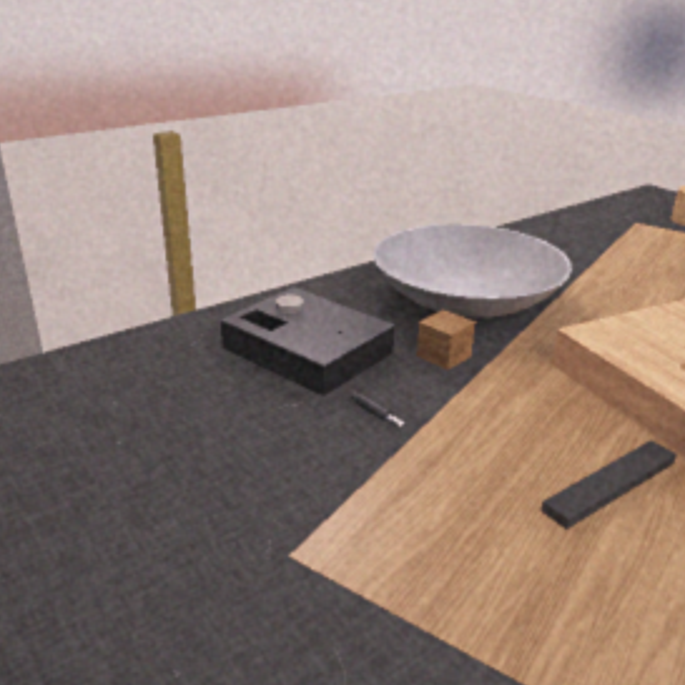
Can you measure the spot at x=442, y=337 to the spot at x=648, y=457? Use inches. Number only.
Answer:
7
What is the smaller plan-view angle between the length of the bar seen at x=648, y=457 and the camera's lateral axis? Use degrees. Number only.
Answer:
36
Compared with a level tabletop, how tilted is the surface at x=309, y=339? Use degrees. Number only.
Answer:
0
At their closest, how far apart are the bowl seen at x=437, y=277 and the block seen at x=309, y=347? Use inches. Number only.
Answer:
2
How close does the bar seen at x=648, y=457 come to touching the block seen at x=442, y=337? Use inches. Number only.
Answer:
6
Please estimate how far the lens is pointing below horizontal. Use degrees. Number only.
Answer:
29
